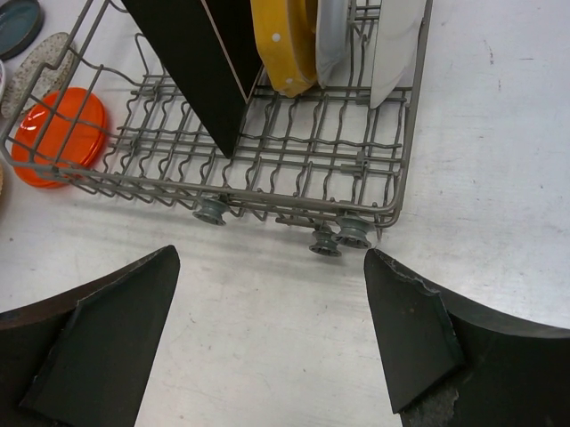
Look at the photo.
<question>How far is the orange plate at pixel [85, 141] laterally from where the fingertips are?</question>
<answer>Left 25.8 cm</answer>
<question>Distance between end-effector fingertips and the dish rack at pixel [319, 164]?</question>
<answer>23.2 cm</answer>
<question>what is distance of the orange plate to the camera</question>
<answer>45.4 cm</answer>
